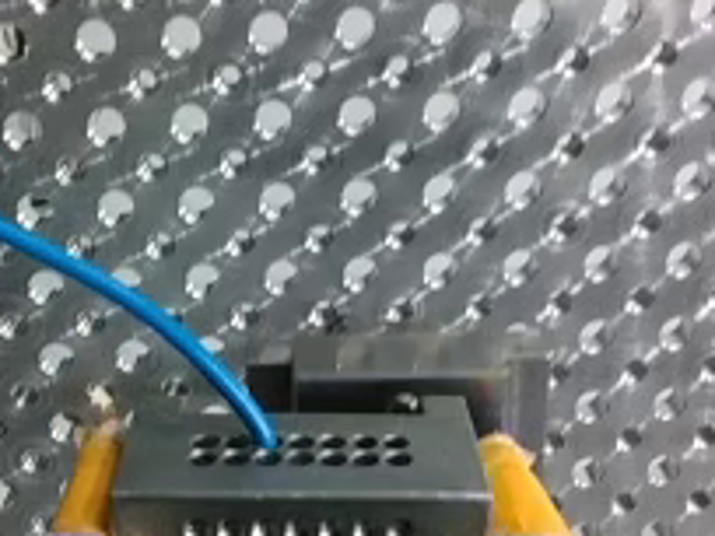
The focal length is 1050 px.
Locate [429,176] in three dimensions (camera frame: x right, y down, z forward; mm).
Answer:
(17, -22, 259)

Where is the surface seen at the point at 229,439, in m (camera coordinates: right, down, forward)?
(-0.015, 0.021, 0.125)

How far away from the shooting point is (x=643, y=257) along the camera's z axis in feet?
0.882

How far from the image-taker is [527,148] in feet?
0.846

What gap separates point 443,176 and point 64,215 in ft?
0.306

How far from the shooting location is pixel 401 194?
260 millimetres

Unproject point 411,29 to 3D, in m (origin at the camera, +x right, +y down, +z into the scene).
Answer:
(0.012, -0.055, 0.246)

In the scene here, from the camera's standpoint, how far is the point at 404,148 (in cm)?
25.7

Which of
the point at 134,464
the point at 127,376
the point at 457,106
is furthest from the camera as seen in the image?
the point at 127,376

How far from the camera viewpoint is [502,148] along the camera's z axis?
0.844ft

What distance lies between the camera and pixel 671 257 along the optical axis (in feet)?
0.886

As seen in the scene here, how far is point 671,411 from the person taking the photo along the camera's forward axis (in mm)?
286

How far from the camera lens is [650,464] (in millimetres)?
290

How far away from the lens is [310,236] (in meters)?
0.263

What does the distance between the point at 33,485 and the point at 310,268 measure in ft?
0.324

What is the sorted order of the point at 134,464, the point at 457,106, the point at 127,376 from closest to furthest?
the point at 134,464 < the point at 457,106 < the point at 127,376

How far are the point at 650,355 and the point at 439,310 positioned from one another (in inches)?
2.22

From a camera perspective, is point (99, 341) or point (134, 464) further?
point (99, 341)

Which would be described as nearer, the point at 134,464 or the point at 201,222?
the point at 134,464

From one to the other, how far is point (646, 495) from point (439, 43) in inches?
5.38

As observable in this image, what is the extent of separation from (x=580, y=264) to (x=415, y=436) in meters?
0.152

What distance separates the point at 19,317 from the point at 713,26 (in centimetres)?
18.1

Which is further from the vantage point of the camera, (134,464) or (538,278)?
(538,278)
